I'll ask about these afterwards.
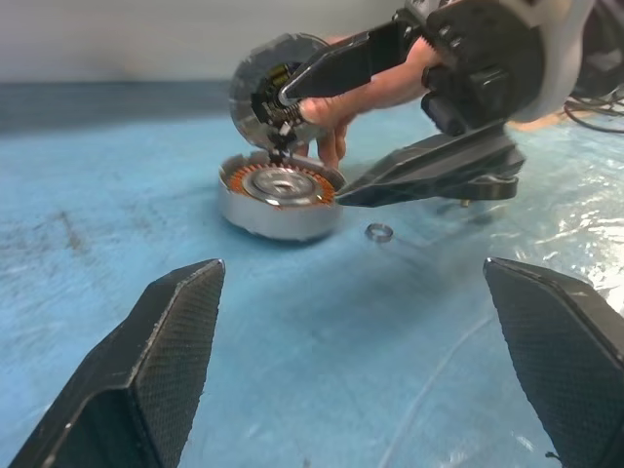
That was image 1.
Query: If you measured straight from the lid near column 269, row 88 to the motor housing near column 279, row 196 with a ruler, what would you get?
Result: 7.1 cm
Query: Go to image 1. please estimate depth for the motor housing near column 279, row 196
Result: 25.4 cm
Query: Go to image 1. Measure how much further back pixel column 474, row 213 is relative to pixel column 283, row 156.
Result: 5.2 cm
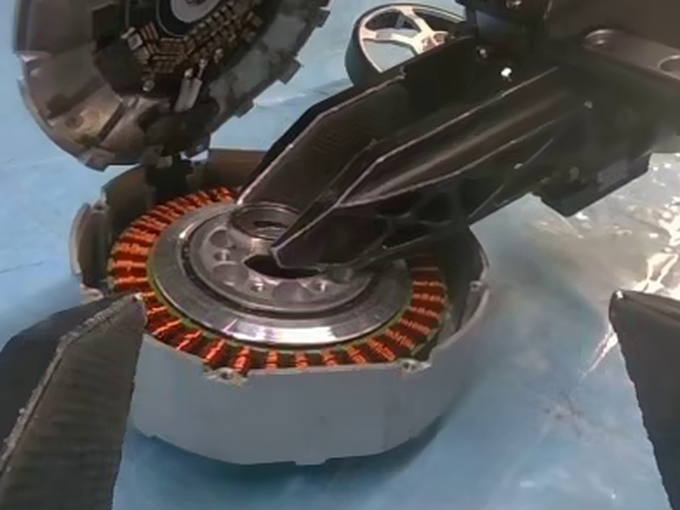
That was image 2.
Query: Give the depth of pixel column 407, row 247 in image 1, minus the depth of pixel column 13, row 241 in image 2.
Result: 8.4 cm
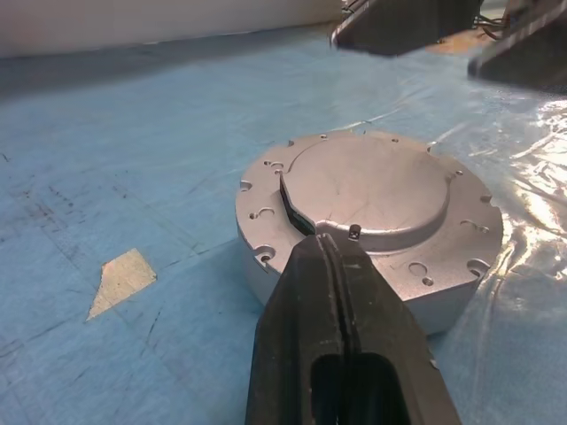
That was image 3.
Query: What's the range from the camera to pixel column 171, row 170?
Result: 21.4 cm
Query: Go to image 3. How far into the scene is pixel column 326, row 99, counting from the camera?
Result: 34.3 cm
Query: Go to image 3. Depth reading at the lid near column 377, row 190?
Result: 12.2 cm
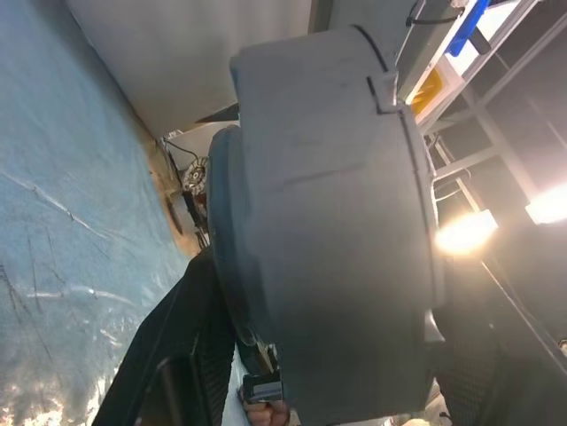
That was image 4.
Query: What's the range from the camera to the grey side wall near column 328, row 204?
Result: 6.4 cm
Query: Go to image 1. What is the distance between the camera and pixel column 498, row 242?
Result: 29.9 cm
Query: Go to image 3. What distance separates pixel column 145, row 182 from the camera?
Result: 20.1 cm
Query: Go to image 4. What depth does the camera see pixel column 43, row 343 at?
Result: 16.3 cm
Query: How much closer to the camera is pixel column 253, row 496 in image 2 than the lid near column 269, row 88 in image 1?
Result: 11.6 cm
